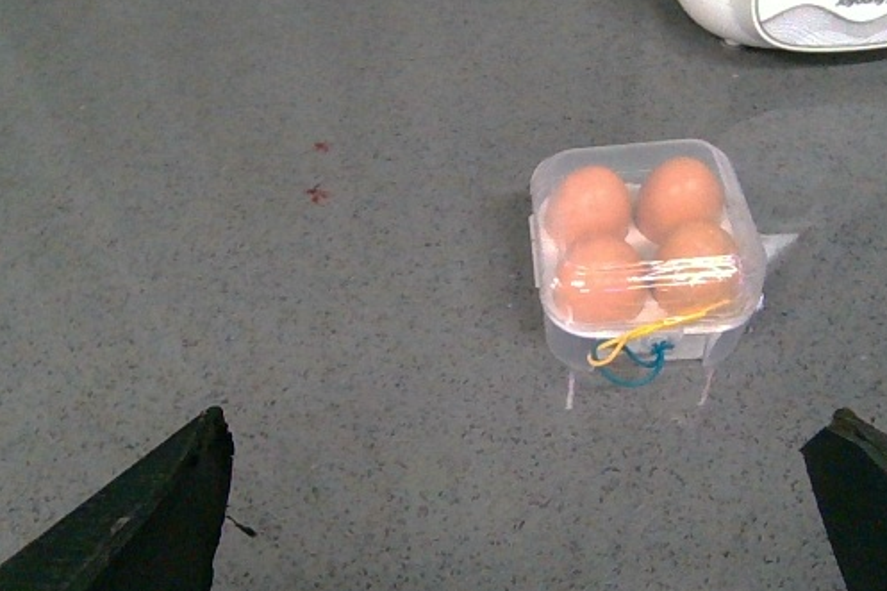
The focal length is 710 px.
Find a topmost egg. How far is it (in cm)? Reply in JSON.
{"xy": [680, 193], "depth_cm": 33.6}
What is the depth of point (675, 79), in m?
0.493
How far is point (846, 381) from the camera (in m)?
0.328
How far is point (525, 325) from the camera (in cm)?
36.4
